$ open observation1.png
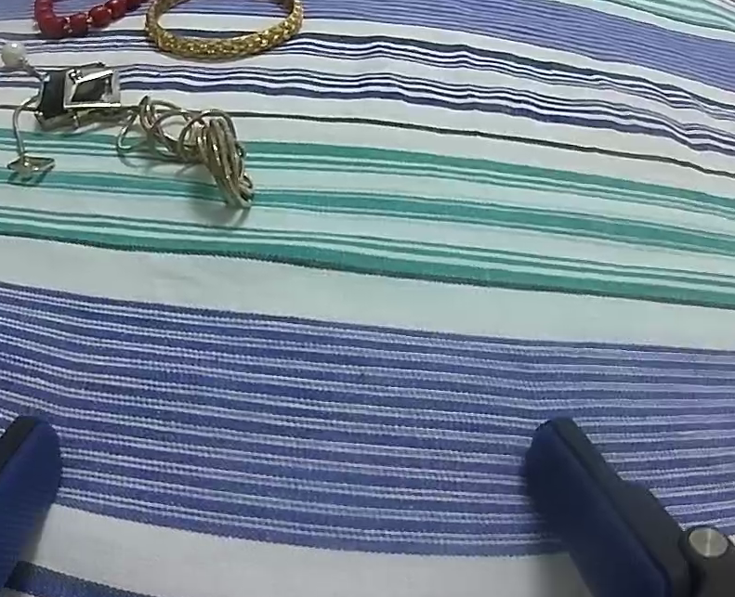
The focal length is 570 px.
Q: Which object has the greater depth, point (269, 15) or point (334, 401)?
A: Point (269, 15) is the farther one.
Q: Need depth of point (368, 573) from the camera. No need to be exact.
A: Maybe 98 mm.
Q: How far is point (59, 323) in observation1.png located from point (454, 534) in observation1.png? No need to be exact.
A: Around 100 mm, point to point.
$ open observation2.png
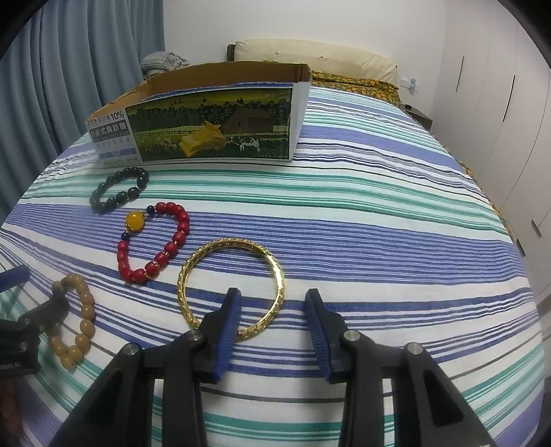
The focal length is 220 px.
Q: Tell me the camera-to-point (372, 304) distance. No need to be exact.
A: Maybe 117 mm.
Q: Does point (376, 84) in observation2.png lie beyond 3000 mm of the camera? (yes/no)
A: No.
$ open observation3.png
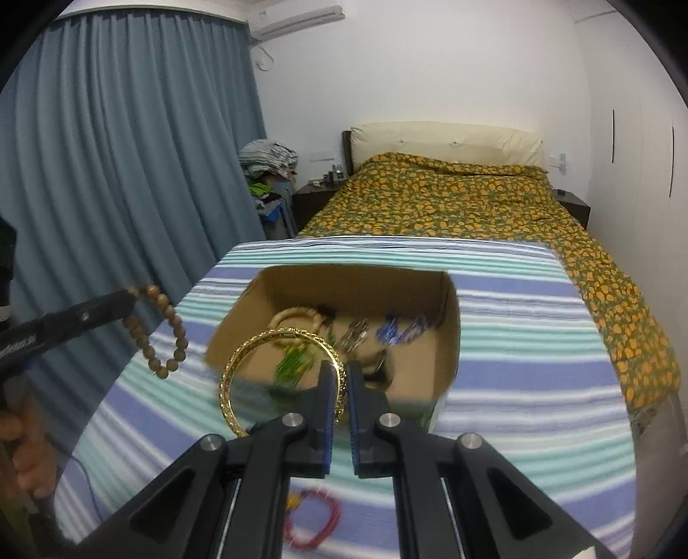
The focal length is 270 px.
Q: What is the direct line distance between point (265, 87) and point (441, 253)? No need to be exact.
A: Close to 2490 mm.
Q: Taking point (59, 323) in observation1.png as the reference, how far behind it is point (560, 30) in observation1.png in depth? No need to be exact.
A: My estimate is 113 mm.
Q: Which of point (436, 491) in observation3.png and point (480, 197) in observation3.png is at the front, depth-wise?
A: Point (436, 491) in observation3.png is closer.
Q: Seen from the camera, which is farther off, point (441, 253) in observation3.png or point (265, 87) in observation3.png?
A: Farther: point (265, 87) in observation3.png
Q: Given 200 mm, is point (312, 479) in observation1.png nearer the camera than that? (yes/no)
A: Yes.
